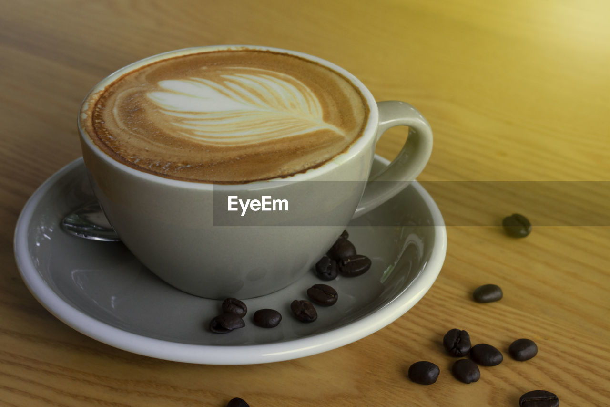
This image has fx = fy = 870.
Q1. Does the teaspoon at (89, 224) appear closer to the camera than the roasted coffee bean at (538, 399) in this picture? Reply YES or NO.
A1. NO

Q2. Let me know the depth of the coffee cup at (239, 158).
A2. From the viewpoint of this photo, the coffee cup at (239, 158) is 0.275 metres away.

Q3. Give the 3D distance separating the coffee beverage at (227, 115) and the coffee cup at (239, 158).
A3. distance from the coffee beverage at (227, 115) to the coffee cup at (239, 158) is roughly 0.029 metres

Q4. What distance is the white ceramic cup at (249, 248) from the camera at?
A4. The depth of the white ceramic cup at (249, 248) is 0.279 metres.

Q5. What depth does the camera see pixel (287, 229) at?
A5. From the viewpoint of this photo, pixel (287, 229) is 0.279 metres away.

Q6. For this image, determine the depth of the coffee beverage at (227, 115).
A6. From the viewpoint of this photo, the coffee beverage at (227, 115) is 0.299 metres away.

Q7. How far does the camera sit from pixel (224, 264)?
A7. The estimated depth of pixel (224, 264) from the camera is 0.284 metres.

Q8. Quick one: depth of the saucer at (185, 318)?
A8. The distance from the camera to the saucer at (185, 318) is 0.298 metres.

